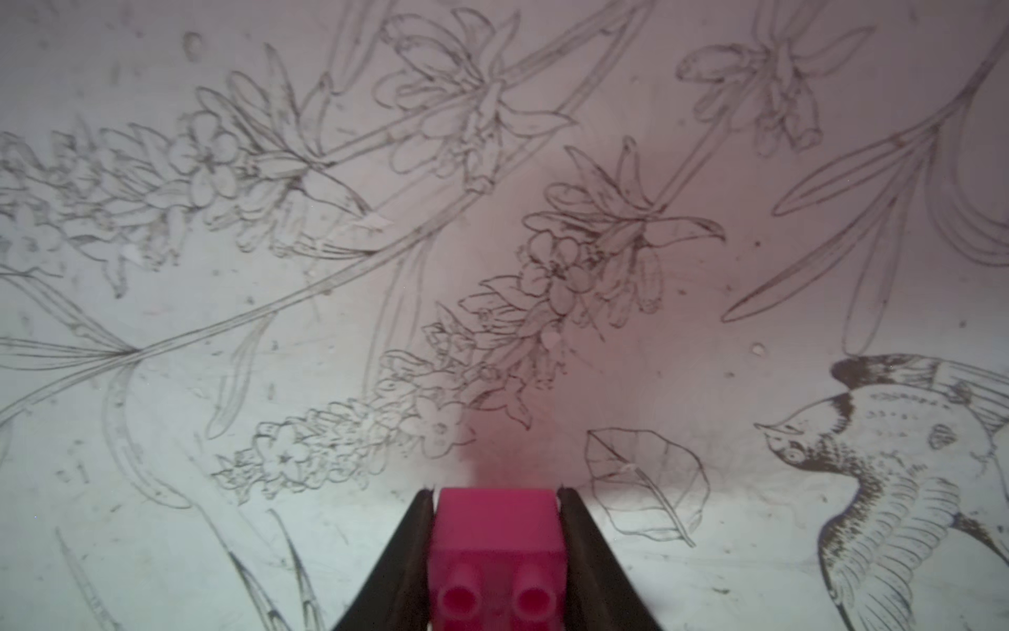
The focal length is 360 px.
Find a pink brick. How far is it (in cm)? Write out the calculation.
Position in the image: (495, 555)
Edges: (428, 559), (566, 559)
Apparent size = 566 - 428 = 138 px
Physical size ≈ 2.9 cm
Depth = focal length × physical size / apparent size = 360 × 2.9 / 138 = 7.6 cm
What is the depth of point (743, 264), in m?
0.10
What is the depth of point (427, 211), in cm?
10.0
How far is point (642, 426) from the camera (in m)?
0.11
